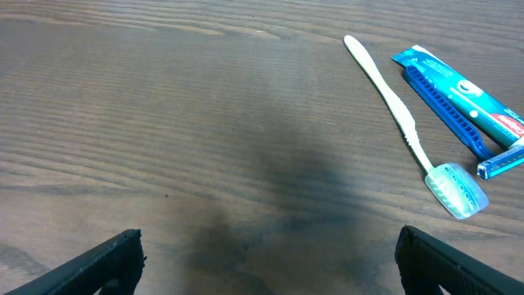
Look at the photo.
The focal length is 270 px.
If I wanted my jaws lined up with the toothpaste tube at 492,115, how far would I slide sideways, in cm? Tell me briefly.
17.7 cm right or so.
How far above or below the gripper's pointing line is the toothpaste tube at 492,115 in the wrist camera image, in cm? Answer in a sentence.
Move 0.5 cm up.
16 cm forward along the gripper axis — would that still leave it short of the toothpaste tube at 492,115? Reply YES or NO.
NO
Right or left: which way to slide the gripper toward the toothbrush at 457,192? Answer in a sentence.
I'd say right.
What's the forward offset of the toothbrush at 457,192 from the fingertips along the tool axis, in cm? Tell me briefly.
Around 7.6 cm forward.
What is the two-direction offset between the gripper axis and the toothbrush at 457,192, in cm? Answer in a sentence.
You'd move 13.1 cm right and 3.3 cm down.
